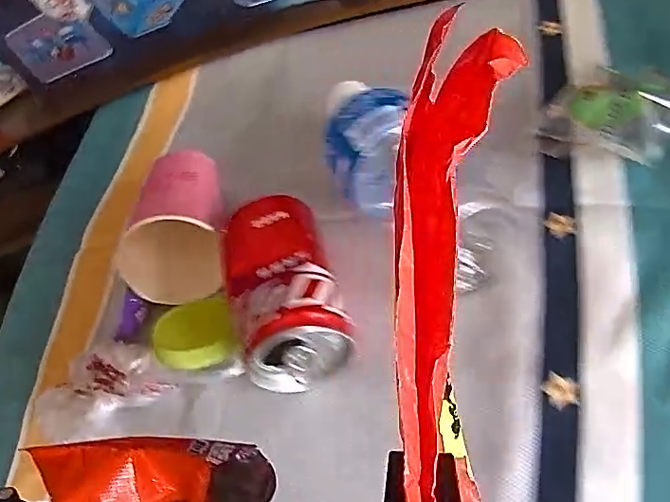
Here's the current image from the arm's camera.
Query: From this photo, how wide is the red cola can at (293,326)? Use cm.
Result: roughly 5.4 centimeters
Query: How long would a straight line from the red cola can at (293,326) to the red bag at (440,129) be? Use cm.
Result: Estimated: 15.9 centimeters.
Query: The red cola can at (293,326) — how long is it? Use cm.
Result: I'd say 10.4 centimeters.
Query: I'd like the distance from the camera to the red bag at (440,129). Use cm.
Result: It's 12.2 centimeters away.
Query: depth from camera for the red cola can at (293,326)
Use cm.
Result: Around 26.1 centimeters.
